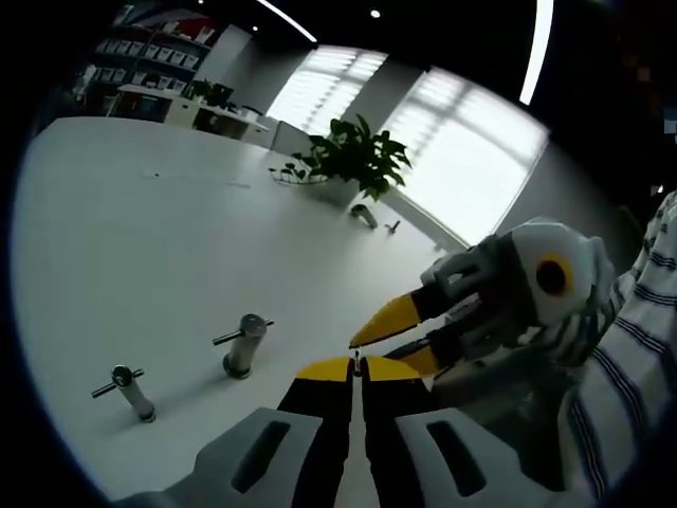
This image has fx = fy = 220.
- How far off is the spot at pixel (200,232) from whoever took this picture (inches)? Roughly is fine. Just the number.
= 11
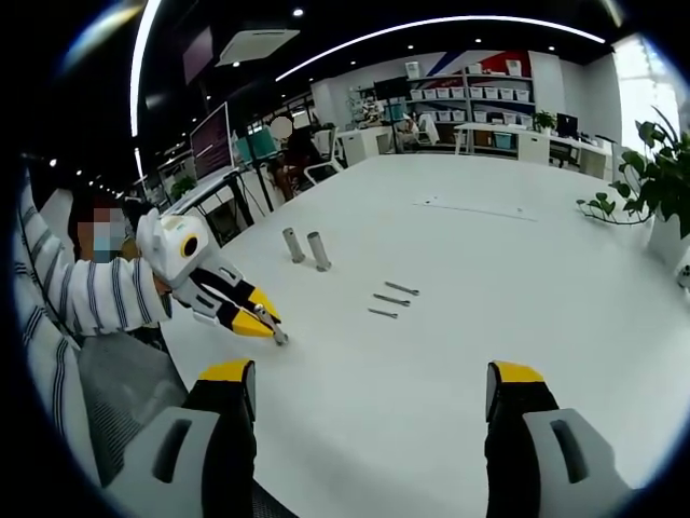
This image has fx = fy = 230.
- How far off is the spot at pixel (239,398) from whoever took this picture (inches)? Roughly is fine. Just the number.
= 3
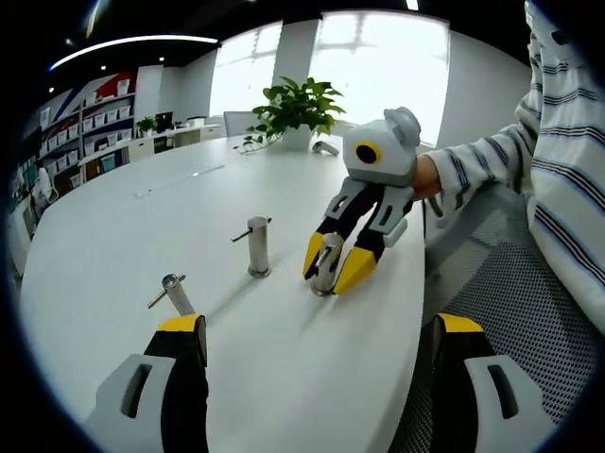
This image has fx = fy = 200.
- How far off is the spot at pixel (285,276) from whoever took this picture (inches)? Roughly is fine. Just the number.
= 9
